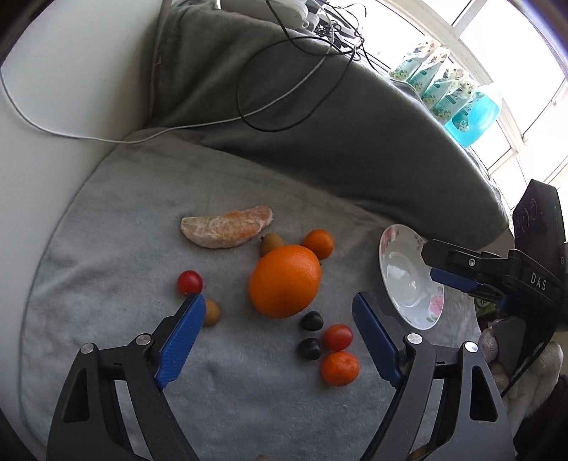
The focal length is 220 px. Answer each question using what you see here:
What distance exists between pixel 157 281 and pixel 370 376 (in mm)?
266

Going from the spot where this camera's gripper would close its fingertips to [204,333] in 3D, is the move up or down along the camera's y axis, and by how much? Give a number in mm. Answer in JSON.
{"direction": "down", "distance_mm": 56}

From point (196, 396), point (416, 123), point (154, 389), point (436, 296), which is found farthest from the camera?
point (436, 296)

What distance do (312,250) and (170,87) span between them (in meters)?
0.301

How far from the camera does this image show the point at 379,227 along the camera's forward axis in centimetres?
35.0

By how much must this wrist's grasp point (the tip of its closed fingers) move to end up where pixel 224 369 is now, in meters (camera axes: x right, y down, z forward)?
(-0.050, 0.087, 0.039)

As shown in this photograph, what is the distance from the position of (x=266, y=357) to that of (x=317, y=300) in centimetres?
9.1

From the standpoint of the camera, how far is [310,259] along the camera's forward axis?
0.201 m

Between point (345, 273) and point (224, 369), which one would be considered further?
point (345, 273)

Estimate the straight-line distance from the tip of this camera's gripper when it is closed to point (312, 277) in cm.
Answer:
6.8

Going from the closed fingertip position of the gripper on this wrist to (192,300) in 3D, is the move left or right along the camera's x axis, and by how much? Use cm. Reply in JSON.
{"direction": "left", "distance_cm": 4.4}

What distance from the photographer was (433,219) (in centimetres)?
38.1

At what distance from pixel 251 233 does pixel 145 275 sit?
119mm

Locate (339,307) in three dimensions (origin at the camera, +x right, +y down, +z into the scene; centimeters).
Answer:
(7.3, 8.7, 25.0)

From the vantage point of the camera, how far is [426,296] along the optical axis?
0.307 meters

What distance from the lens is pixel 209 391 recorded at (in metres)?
0.153

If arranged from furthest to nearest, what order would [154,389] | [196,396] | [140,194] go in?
[140,194] > [196,396] > [154,389]

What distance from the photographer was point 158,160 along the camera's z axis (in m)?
0.245

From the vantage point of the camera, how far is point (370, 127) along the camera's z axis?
0.856 ft

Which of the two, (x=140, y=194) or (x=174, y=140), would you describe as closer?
(x=140, y=194)

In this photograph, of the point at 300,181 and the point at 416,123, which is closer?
the point at 416,123

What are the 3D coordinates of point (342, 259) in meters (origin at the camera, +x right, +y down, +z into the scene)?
(0.084, 0.031, 0.286)

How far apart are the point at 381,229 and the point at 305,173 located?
16.1cm

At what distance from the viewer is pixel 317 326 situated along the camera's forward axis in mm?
211

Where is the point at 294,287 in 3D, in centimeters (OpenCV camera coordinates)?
(1.2, 4.4, 18.4)

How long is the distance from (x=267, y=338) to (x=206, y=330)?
61mm

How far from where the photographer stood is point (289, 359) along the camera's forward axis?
7.77 inches
